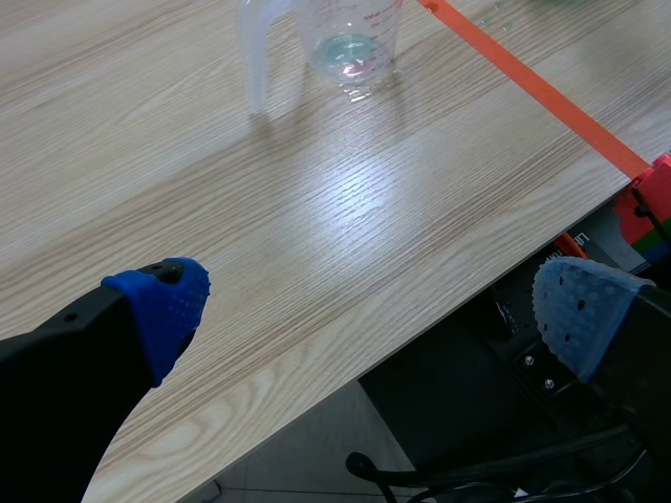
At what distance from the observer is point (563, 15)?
356 mm

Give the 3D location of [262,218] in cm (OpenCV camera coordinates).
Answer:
(-5.4, -2.9, 29.3)

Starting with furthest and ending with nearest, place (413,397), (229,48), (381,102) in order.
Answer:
(413,397), (229,48), (381,102)

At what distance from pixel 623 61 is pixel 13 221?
0.493 metres

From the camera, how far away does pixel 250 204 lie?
0.298m

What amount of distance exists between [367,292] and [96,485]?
0.192m

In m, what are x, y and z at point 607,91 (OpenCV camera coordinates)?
(0.211, -0.132, 0.320)

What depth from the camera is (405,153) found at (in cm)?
30.8

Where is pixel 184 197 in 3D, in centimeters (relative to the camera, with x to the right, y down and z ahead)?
(-11.4, -4.6, 30.4)

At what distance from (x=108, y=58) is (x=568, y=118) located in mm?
395

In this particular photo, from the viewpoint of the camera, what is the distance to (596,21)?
35.1 cm

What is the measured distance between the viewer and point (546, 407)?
433 mm

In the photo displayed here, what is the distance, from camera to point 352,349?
0.254 metres

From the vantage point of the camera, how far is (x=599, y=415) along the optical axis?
42.4cm

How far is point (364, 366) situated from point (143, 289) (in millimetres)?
185

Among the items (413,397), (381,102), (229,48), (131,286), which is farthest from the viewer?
(413,397)

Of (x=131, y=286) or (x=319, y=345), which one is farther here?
(x=319, y=345)

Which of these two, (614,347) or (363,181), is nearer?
(614,347)

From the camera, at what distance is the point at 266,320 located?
0.866 ft

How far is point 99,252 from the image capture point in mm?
290

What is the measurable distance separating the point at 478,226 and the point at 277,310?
0.147m

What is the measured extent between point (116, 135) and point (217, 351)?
0.204m

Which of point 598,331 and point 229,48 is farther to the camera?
point 229,48
